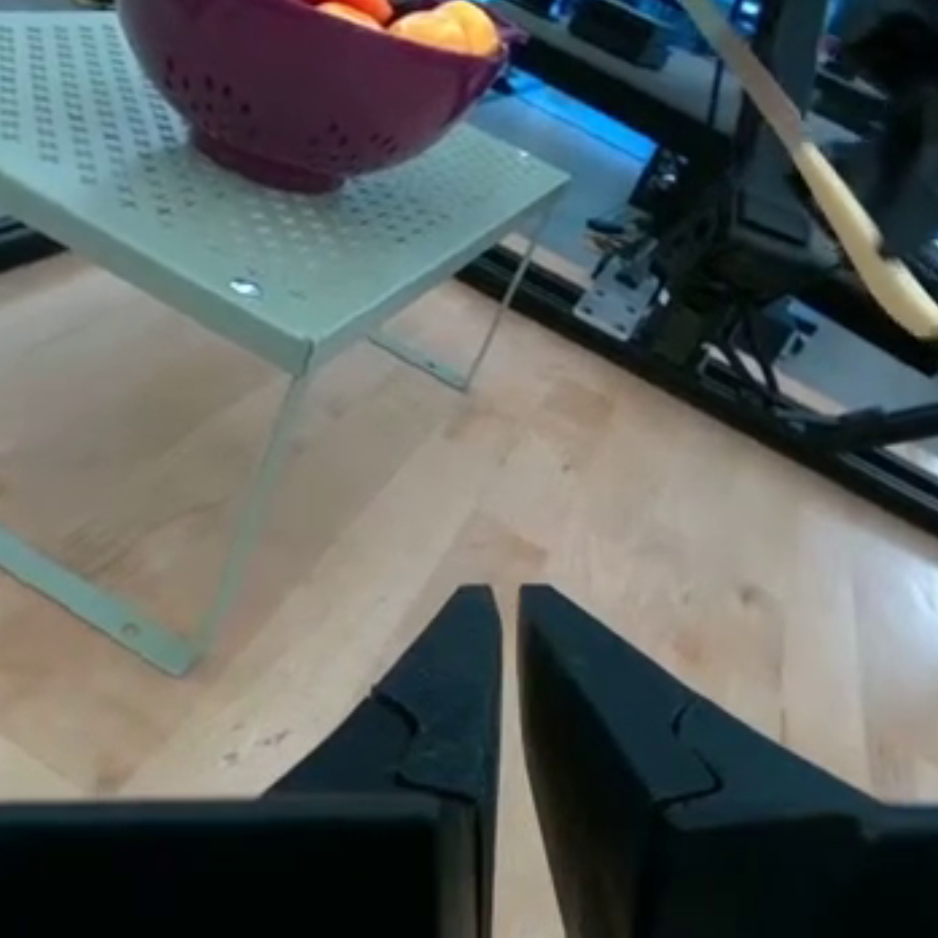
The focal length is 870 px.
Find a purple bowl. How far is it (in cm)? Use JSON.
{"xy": [315, 100], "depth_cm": 27.2}
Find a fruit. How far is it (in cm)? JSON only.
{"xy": [482, 41], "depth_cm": 30.3}
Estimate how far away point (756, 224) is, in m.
0.632
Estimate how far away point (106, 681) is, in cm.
31.1
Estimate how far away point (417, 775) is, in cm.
6.1
